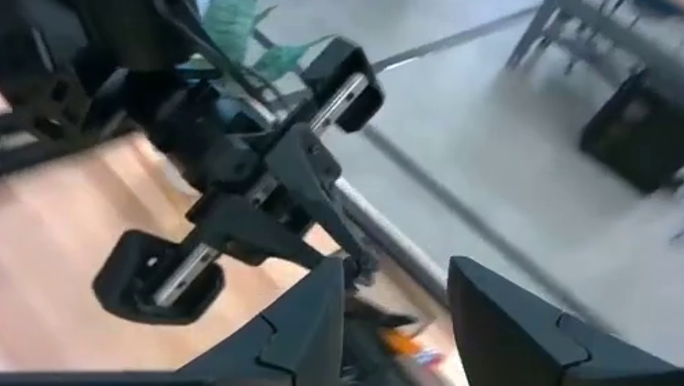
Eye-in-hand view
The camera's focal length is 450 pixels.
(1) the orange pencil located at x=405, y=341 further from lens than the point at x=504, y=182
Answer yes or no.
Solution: no
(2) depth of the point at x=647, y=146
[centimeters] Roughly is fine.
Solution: 226 cm
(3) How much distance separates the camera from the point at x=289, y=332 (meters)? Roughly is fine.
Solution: 0.07 m
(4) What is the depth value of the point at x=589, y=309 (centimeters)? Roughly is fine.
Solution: 181 cm
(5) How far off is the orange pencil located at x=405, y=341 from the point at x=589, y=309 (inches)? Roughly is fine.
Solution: 70 in
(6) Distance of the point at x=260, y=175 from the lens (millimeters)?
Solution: 238 mm
